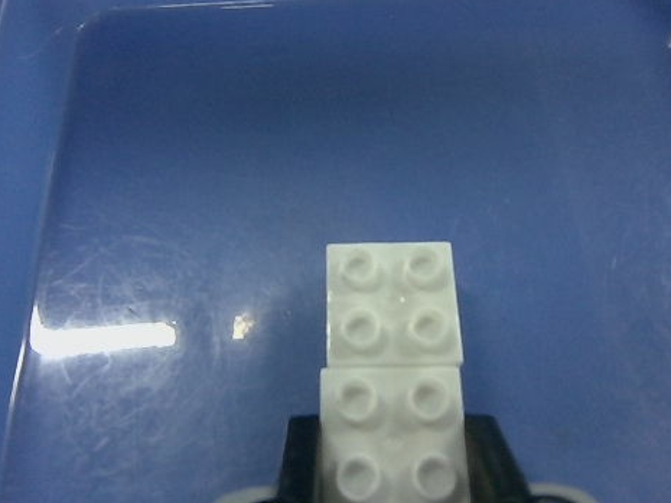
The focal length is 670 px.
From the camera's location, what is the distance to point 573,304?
0.181 m

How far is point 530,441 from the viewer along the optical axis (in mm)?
165

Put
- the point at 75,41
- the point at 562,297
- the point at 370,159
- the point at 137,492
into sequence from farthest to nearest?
the point at 75,41 > the point at 370,159 > the point at 562,297 > the point at 137,492

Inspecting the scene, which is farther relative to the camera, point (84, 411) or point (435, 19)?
point (435, 19)

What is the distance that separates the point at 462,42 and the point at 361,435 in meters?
0.142

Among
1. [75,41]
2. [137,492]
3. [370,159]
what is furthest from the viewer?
[75,41]

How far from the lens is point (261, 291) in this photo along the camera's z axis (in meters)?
0.184

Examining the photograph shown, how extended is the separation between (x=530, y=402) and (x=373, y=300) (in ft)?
0.159

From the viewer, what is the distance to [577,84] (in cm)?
21.7

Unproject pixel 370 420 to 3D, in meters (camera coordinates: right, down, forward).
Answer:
(0.008, 0.037, 0.147)

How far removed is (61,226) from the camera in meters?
0.193

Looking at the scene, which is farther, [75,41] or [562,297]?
[75,41]

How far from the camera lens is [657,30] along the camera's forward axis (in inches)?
8.96

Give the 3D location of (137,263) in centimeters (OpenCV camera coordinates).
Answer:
(-5.5, 0.3, 18.8)

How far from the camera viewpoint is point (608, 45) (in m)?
0.225

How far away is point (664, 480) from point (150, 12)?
212 millimetres

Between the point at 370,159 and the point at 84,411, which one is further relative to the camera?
the point at 370,159

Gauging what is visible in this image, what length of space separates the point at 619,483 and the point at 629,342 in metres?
0.036

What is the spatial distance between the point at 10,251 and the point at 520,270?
0.138 metres

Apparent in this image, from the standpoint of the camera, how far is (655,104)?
0.213m

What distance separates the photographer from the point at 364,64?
22.2 centimetres

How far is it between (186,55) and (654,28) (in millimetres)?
162

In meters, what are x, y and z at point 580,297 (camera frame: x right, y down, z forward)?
(0.067, 0.012, 0.182)
